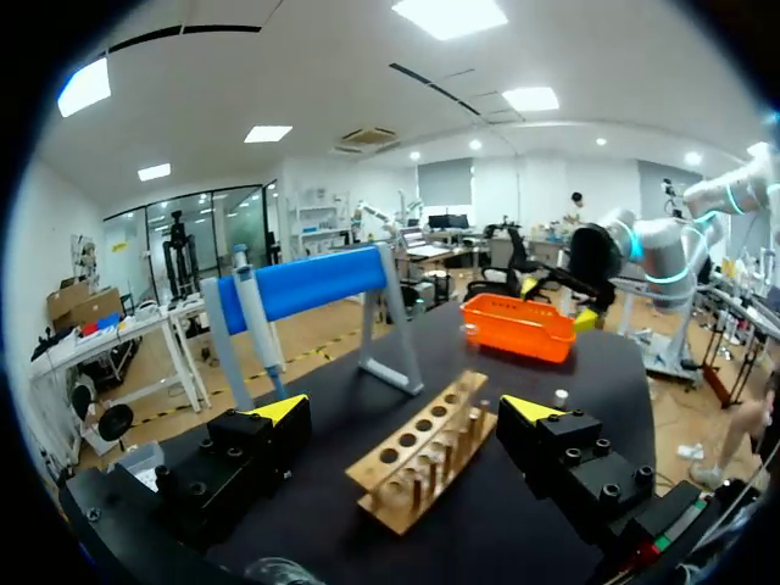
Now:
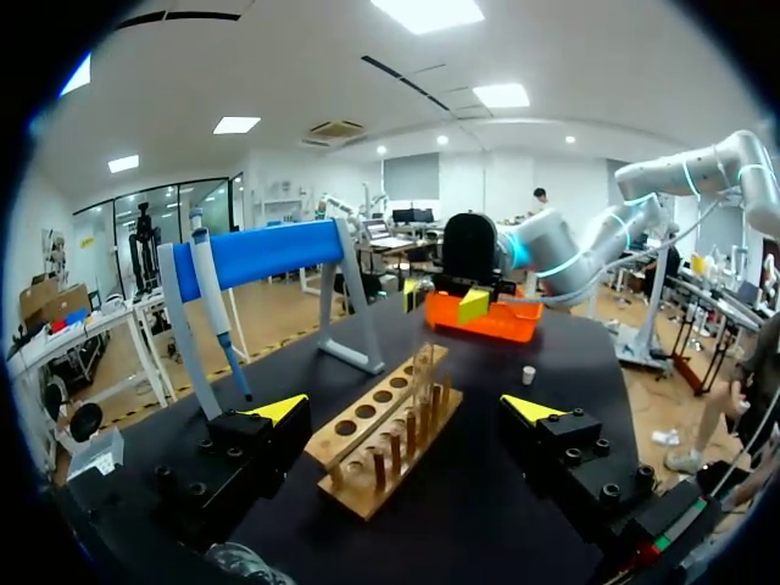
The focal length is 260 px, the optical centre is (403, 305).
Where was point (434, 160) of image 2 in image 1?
[468, 165]
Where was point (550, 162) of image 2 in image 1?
[582, 165]
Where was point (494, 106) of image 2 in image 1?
[524, 110]
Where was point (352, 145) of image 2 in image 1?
[385, 152]
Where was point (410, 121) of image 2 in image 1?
[441, 126]
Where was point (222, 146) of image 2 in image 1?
[254, 155]
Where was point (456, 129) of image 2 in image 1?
[488, 134]
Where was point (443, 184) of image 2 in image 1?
[477, 189]
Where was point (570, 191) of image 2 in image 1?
[604, 194]
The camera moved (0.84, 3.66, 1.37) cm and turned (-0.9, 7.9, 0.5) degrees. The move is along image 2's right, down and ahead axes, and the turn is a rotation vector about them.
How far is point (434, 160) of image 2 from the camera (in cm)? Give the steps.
Same point in image 1: (468, 165)
Lens distortion: too large to triangulate
Estimated depth: about 515.6 cm
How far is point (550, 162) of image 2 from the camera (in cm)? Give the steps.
Same point in image 1: (582, 165)
Lens distortion: too large to triangulate
Estimated depth: about 385.1 cm
